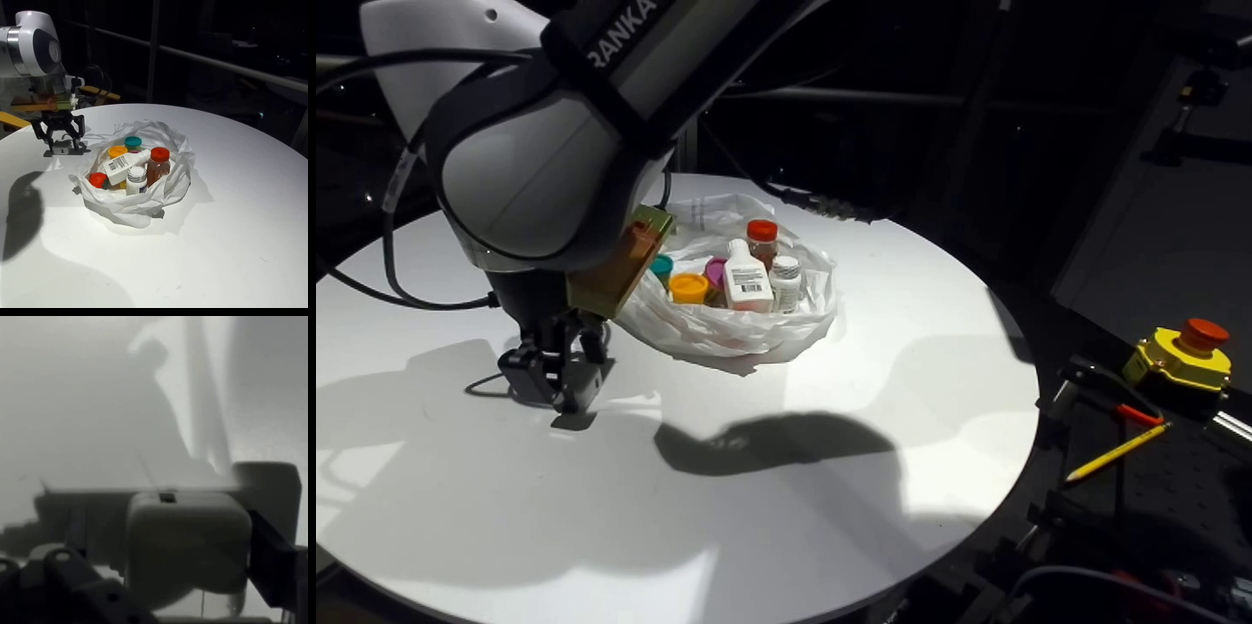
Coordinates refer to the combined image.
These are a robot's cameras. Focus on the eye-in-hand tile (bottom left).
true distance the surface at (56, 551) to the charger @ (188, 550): 5.0 centimeters.
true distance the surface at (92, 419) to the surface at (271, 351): 7.4 centimeters.
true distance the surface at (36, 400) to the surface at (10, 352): 2.2 centimeters.
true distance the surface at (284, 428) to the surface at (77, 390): 8.5 centimeters.
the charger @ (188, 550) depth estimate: 14.5 centimeters.
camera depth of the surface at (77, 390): 16.1 centimeters.
